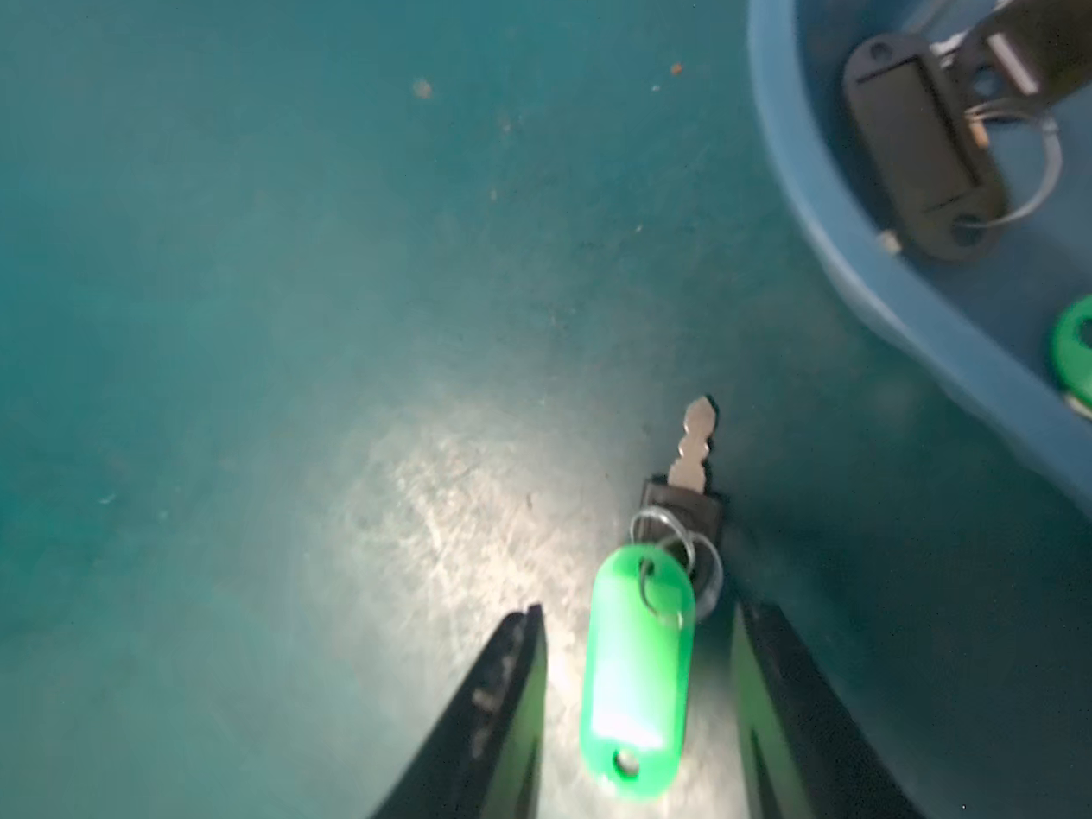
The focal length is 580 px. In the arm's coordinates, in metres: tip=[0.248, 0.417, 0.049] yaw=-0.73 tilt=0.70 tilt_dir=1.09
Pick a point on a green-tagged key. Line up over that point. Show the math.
Green-tagged key: at (636, 692)
Where the gripper would land: (668, 636)
Gap right in the picture ≈ -0.005 m
Gap up in the picture ≈ -0.009 m
Picture right, in the arm's axes = (cos(yaw), sin(yaw)) = (cos(-0.73), sin(-0.73)) = (0.745, -0.667)
Picture up, in the arm's axes = (-sin(yaw), cos(yaw)) = (0.667, 0.745)
Move = gap right · picture right + gap up · picture up = -0.005 · (0.745, -0.667) + (-0.009) · (0.667, 0.745) = (-0.010, -0.003) m
Target = tip + move = (0.248, 0.417) + (-0.010, -0.003) = (0.238, 0.414) m
Distance to move = √((-0.010)² + (-0.003)²) = 0.010 m
Lined up before moving (within 0.02 m)? 0.010 < 0.02, so yes
